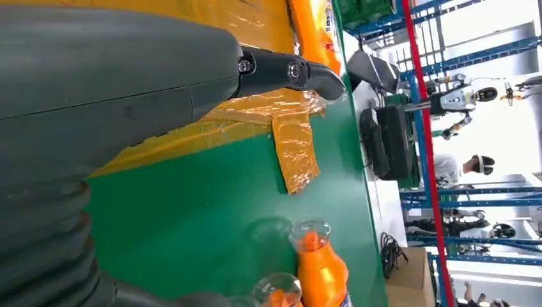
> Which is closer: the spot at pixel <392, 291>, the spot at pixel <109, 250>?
spot at pixel <109, 250>
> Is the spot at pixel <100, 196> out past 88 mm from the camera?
yes
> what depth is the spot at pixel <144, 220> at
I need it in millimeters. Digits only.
224
